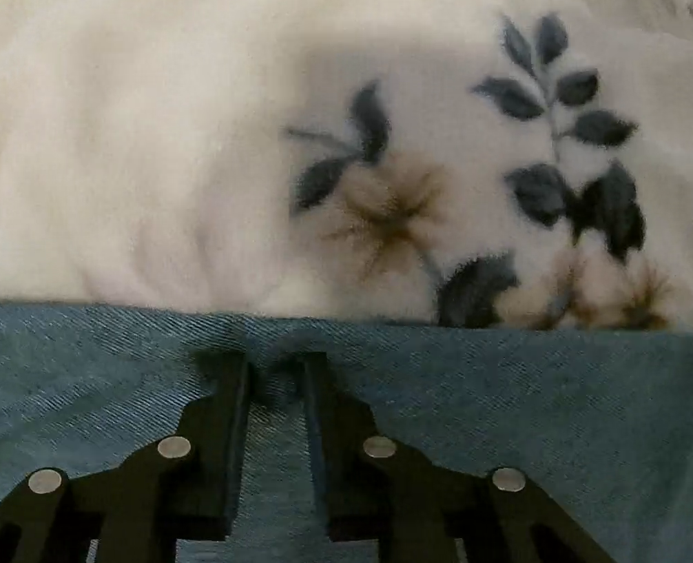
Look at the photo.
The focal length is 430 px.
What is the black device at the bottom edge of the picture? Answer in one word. Gripper
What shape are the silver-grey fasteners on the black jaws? Round, like small discs
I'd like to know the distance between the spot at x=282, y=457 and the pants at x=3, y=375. About 90 millimeters.
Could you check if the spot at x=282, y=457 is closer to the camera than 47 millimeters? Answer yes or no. No.
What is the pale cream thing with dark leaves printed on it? A piece of floral fabric
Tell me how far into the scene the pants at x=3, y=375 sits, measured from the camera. About 97 millimeters.
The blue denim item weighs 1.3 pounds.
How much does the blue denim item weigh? The blue denim item weighs 1.3 pounds.
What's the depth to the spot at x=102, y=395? About 102 millimeters.
